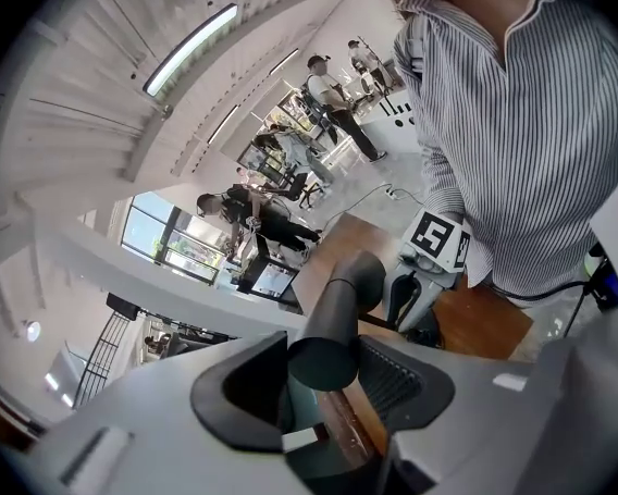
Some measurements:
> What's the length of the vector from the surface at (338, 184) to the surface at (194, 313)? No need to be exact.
307 cm
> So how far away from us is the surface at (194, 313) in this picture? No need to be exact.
95 cm
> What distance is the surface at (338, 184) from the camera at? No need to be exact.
312 cm
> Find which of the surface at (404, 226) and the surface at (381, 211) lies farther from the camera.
the surface at (381, 211)
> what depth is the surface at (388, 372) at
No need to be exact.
7 cm
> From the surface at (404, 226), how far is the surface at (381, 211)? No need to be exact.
45 cm
